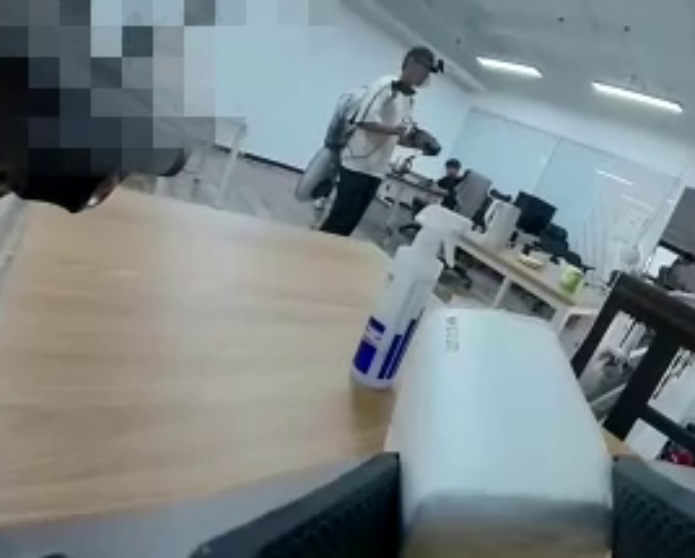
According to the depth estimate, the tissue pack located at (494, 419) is 0.09 metres from the camera.
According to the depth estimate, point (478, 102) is 5.97 metres from the camera.
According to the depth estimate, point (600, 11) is 3.28 metres from the camera.
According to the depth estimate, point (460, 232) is 0.43 metres from the camera.
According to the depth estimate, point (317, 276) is 0.80 metres from the camera.
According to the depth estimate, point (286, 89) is 5.23 metres from the camera.
